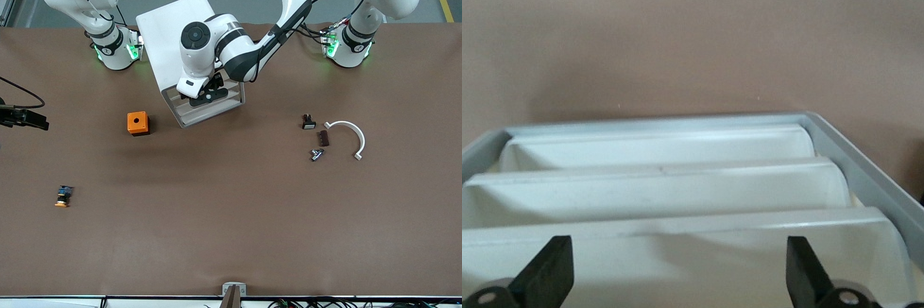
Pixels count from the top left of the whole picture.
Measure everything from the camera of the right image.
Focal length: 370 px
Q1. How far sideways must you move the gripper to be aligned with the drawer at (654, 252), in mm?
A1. Around 16 millimeters to the left.

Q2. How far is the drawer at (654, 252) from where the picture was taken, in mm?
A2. Somewhere near 190 millimeters.

